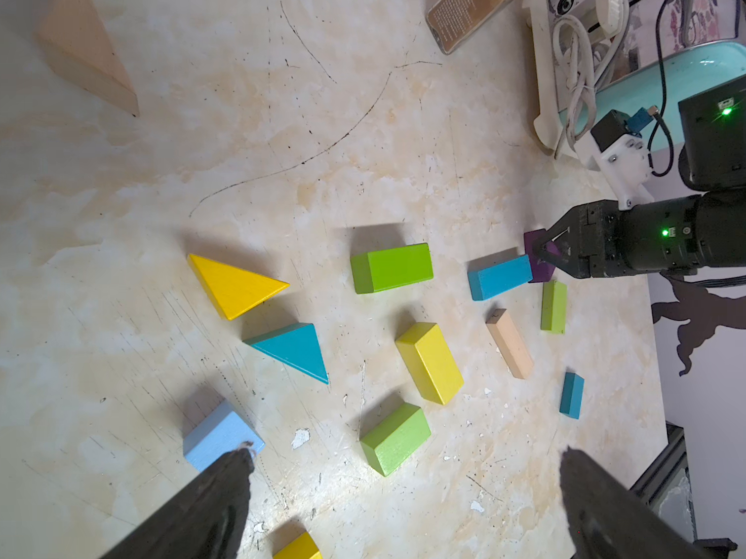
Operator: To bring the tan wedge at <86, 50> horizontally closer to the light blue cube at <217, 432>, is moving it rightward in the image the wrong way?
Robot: no
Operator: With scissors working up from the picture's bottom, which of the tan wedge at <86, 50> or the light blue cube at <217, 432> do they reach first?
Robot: the light blue cube
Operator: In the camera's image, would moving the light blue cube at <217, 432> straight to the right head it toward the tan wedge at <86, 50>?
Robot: no
